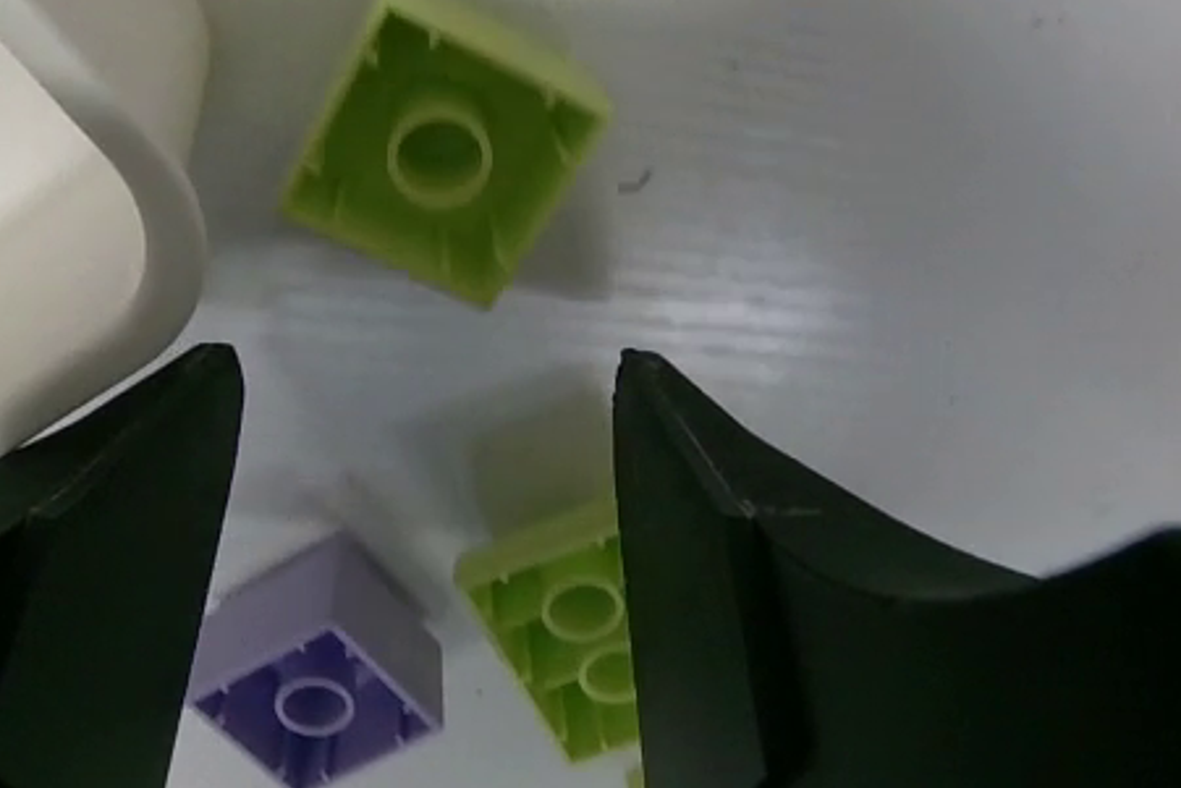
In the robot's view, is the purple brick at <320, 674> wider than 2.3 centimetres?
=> Yes.
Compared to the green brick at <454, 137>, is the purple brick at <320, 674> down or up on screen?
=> Down.
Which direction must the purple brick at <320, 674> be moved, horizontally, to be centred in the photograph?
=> Right.
